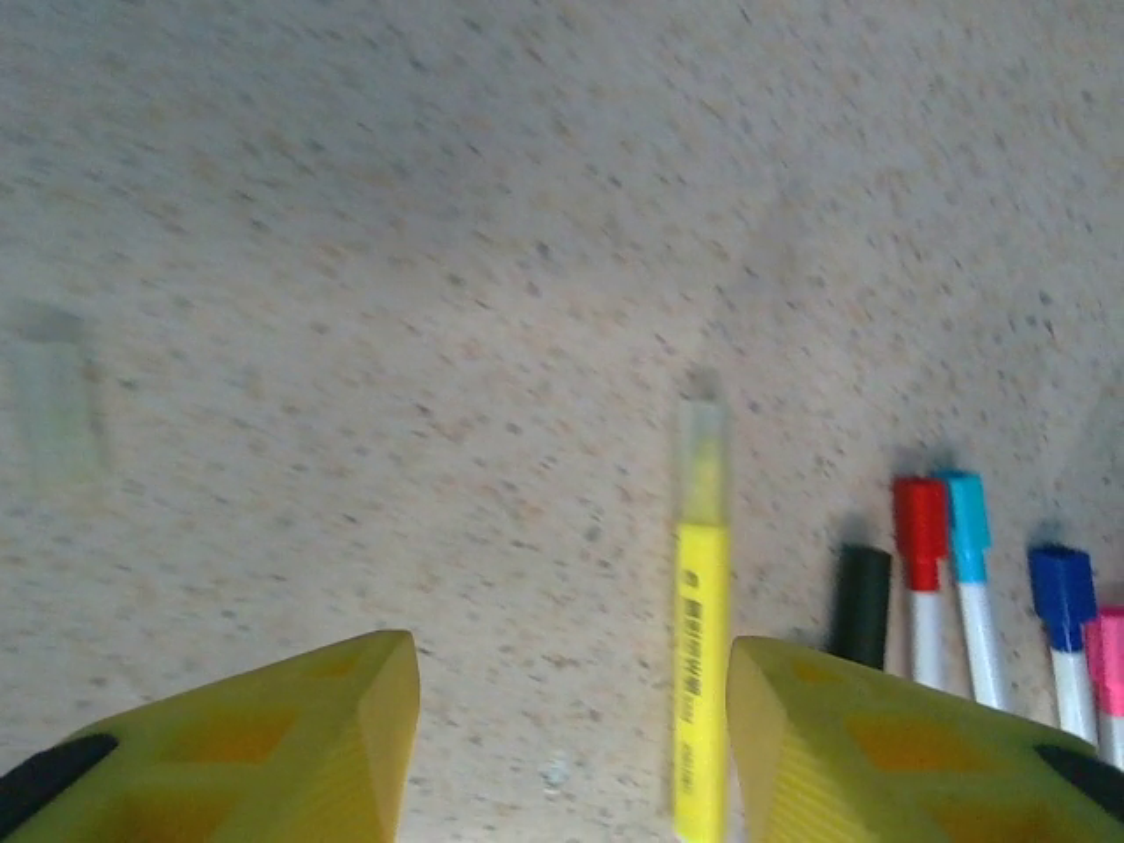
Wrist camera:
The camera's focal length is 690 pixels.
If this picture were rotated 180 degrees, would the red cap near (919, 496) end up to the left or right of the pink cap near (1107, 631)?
right
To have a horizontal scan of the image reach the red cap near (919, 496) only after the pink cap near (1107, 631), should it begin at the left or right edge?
right
